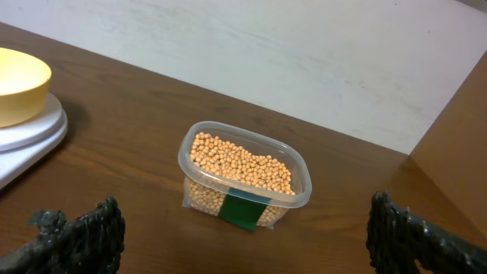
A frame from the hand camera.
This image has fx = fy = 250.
- If the scale located at (29,139) were pushed to the right in the image, would it end up nearer the photo's centre?
(A) no
(B) yes
- B
- To retreat from the scale located at (29,139), should a gripper at the image's centre head left or right in the picture?
(A) right
(B) left
- A
- Which side edge, right or left, would the pale-yellow bowl located at (24,71) leave the frame through if it took the shortest horizontal path out?
(A) right
(B) left
- B
